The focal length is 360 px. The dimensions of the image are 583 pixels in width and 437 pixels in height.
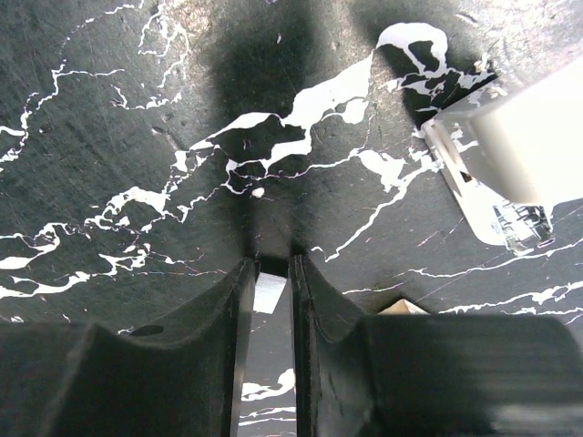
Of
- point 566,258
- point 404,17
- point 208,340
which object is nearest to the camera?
point 208,340

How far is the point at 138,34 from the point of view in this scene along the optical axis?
0.318 ft

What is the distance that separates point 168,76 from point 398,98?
0.226 feet

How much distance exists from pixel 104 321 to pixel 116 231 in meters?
0.062

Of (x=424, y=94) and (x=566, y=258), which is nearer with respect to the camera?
(x=424, y=94)

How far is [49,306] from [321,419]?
0.499ft

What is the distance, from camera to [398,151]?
0.120 meters

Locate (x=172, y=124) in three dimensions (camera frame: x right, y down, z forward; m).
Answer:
(-0.038, -0.031, 0.113)

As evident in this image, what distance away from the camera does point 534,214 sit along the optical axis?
124 millimetres

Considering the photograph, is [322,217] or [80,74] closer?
[80,74]

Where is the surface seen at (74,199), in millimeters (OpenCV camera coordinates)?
(-80, -8, 130)

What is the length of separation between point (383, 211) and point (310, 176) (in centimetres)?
3.2

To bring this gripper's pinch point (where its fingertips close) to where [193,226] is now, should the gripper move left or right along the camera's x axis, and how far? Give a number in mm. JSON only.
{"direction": "left", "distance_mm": 30}

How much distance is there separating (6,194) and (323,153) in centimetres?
11.5

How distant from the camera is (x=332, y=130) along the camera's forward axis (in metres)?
0.115

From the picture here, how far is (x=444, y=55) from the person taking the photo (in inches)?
3.99

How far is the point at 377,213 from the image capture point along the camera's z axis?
13.6 cm

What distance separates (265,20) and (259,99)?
0.022 m

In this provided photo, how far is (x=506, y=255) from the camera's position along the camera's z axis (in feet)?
0.492

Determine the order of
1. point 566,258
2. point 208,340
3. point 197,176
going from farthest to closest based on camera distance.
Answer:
point 566,258
point 197,176
point 208,340

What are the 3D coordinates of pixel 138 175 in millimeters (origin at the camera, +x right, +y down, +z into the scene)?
(-54, -16, 124)

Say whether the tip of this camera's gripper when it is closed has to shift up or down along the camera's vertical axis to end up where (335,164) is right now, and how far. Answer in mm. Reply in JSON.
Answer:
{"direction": "up", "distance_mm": 36}

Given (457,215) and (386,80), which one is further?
(457,215)

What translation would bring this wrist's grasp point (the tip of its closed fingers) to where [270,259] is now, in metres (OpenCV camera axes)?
(-0.001, -0.001, 0.001)

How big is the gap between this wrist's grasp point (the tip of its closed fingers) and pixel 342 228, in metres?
0.032

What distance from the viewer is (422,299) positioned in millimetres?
166

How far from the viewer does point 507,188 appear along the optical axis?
0.053m
